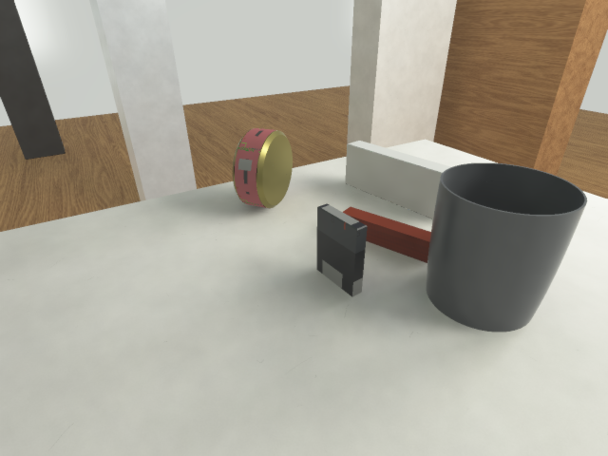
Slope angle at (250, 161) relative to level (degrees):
59 degrees
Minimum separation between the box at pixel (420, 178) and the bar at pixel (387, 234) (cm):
6 cm
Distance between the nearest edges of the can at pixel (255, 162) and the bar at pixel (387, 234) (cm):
8 cm
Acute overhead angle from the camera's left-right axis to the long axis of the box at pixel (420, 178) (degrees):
49 degrees
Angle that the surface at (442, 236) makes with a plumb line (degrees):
1 degree
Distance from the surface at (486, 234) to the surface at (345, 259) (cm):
10 cm
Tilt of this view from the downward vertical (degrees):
60 degrees
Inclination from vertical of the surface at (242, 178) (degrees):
6 degrees
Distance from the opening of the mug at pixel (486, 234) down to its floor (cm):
9 cm
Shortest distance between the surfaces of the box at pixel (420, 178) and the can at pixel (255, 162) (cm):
7 cm
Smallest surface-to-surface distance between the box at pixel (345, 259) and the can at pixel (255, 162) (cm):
10 cm
